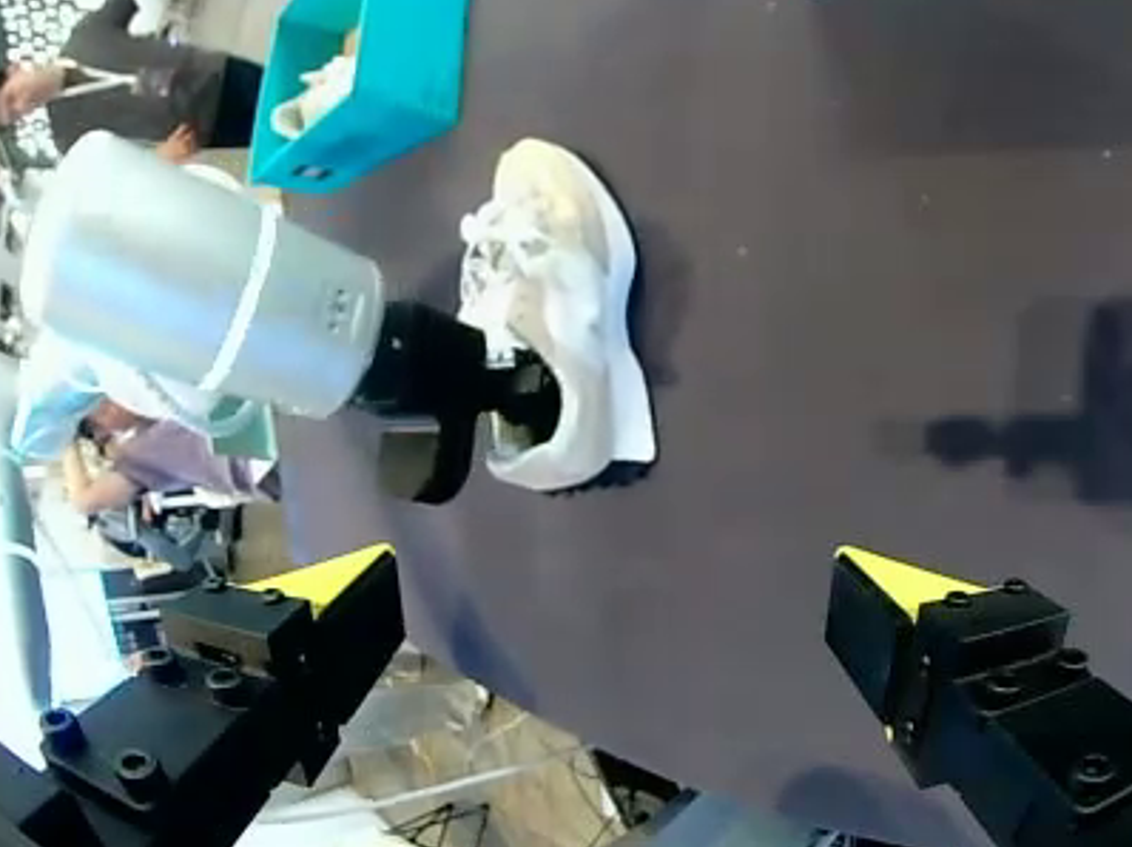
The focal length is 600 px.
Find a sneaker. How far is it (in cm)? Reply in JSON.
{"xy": [550, 251], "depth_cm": 41.8}
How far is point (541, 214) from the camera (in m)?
0.428
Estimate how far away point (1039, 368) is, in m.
0.283
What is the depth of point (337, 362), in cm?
27.7
